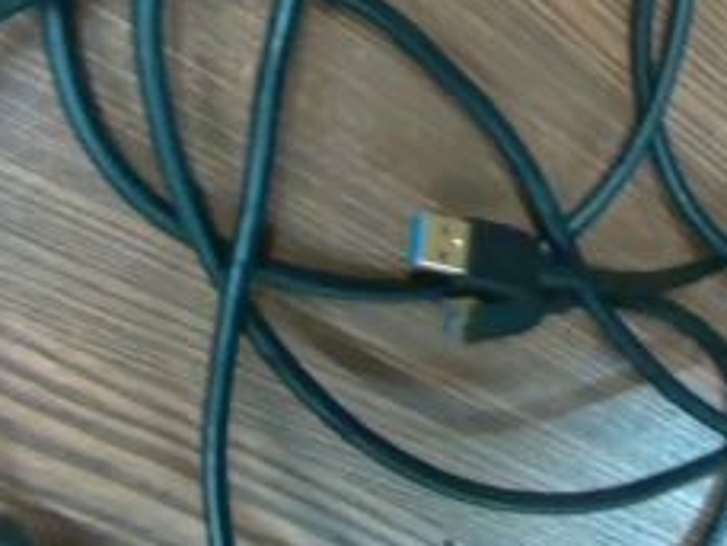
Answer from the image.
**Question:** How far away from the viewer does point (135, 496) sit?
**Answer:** roughly 24.6 cm

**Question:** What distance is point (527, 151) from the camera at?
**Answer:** roughly 24.1 cm

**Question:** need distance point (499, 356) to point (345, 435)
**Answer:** roughly 4.5 cm

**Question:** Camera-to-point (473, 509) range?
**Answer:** roughly 27.6 cm

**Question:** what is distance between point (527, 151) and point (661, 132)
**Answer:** roughly 4.1 cm

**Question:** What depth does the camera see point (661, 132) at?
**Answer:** roughly 25.6 cm

